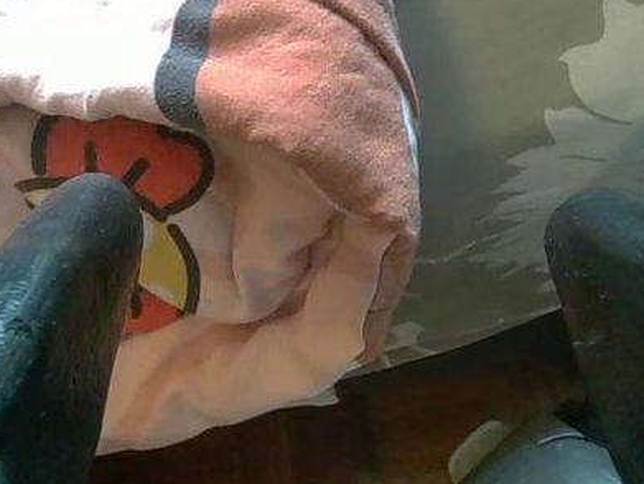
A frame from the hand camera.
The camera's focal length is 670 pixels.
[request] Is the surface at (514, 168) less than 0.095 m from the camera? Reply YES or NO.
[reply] NO
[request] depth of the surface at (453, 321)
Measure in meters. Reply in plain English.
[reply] Relative to the camera, the surface at (453, 321) sits at a depth of 0.325 m.
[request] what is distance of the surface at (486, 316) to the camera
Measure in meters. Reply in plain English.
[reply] In camera coordinates, the surface at (486, 316) has a depth of 0.326 m.
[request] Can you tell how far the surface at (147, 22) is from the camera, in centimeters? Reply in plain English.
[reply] Relative to the camera, the surface at (147, 22) sits at a depth of 15.7 cm.
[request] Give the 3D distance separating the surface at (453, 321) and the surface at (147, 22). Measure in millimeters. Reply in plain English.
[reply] A string stretched from the surface at (453, 321) to the surface at (147, 22) would measure 219 mm.
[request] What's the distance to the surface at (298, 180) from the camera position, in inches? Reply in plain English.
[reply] The surface at (298, 180) is at a depth of 5.9 in.
